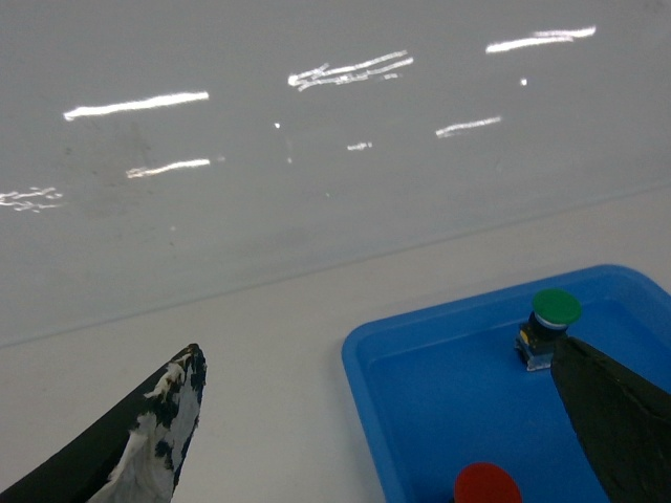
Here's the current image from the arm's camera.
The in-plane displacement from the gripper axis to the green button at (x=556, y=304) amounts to 170 mm to the right and 139 mm down.
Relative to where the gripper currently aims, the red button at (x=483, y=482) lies 76 mm to the right and 173 mm down.
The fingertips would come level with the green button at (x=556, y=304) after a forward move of 211 mm.
